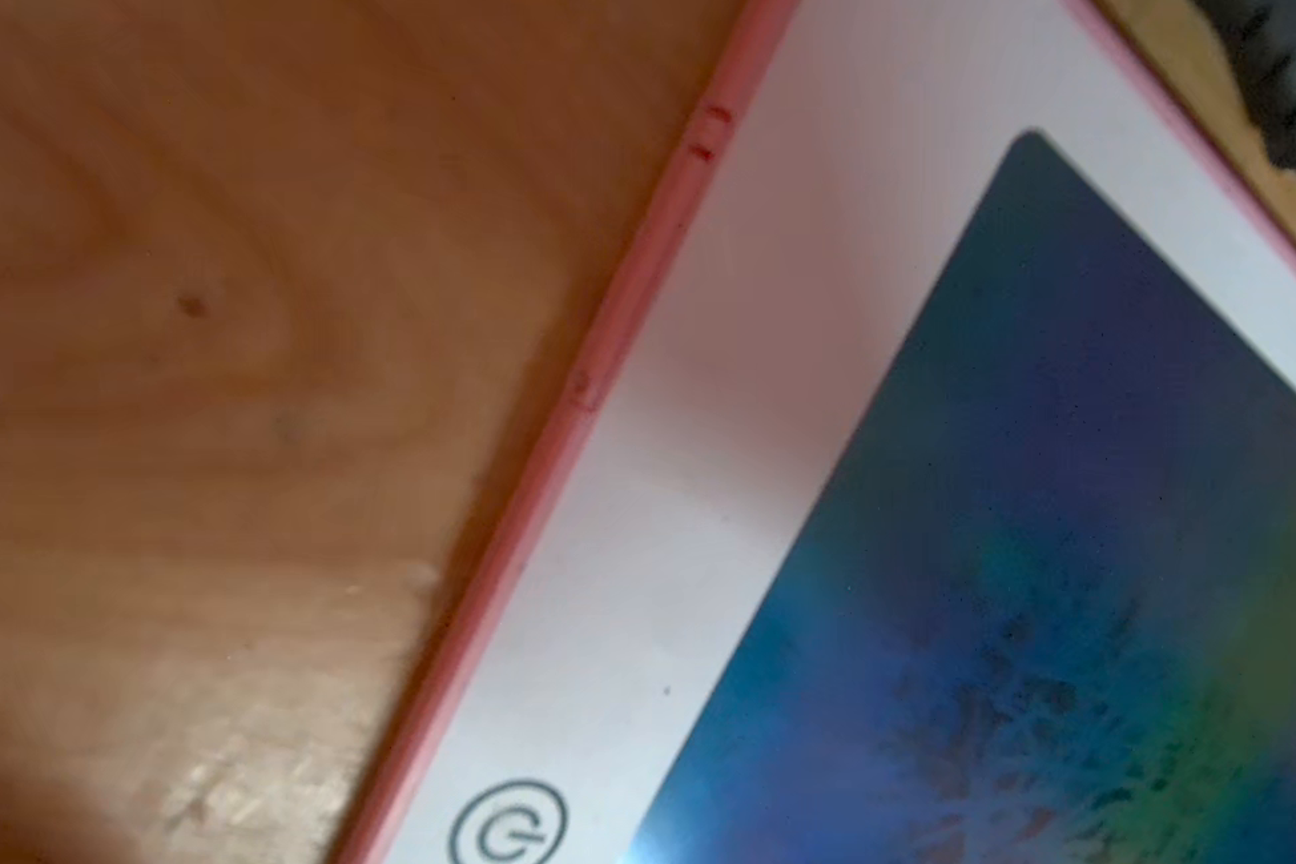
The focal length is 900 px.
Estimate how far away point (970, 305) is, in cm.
9.6
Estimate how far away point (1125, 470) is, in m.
0.12
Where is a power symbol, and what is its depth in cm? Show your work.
Location: (510, 830)
Opposite edges: (447, 863), (566, 803)
Apparent span = sqrt((566 - 447)^2 + (863 - 803)^2) = 133 px
True span: about 1.4 cm
Depth = focal length * true span / apparent span = 900 * 1.4 / 133 = 9.5 cm
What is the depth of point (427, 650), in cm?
8.7
